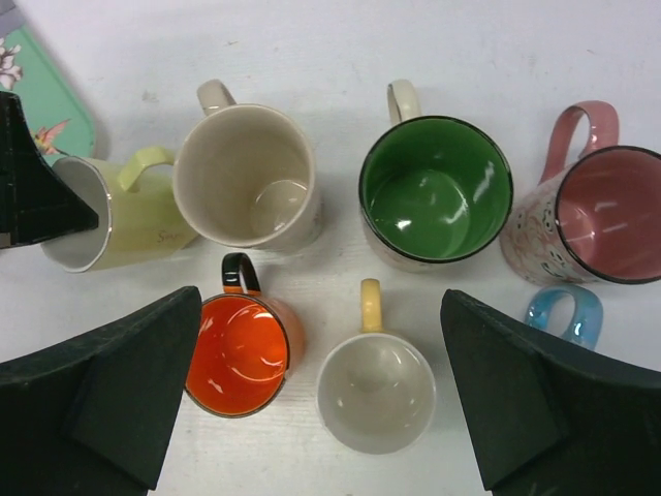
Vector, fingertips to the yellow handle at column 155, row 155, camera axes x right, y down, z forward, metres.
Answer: (-0.117, -0.082, 0.131)
